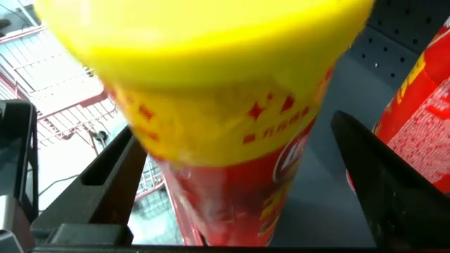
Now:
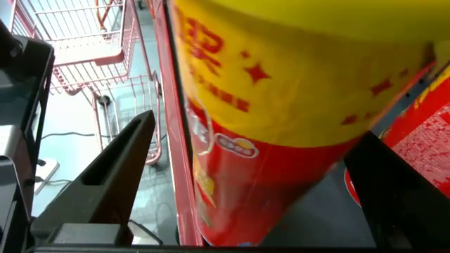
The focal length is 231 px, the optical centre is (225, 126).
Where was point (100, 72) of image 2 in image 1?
[87, 113]
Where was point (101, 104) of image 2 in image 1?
[98, 140]
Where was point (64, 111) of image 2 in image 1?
[63, 156]
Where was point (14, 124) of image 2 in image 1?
[7, 193]
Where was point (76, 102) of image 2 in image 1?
[73, 145]
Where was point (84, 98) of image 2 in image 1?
[80, 138]
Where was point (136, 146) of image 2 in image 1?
on the gripper
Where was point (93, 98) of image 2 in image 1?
[89, 136]
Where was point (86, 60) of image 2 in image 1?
[71, 105]
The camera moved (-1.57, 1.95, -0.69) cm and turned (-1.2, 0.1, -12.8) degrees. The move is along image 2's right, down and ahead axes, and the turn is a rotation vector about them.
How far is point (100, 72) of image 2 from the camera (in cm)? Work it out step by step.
Same point in image 1: (87, 113)
Lens distortion: small
Without the rotation = (87, 113) rotated by (1.2, -0.1, 12.8) degrees = (93, 78)
Shift in x = 93 - 100 = -7 px, too small to triangulate
Estimated depth: about 72.3 cm
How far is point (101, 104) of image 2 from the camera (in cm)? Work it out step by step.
Same point in image 1: (98, 140)
Lens distortion: small
Without the rotation = (98, 140) rotated by (1.2, -0.1, 12.8) degrees = (98, 107)
Shift in x = 98 - 101 = -3 px, too small to triangulate
Estimated depth: about 137.2 cm
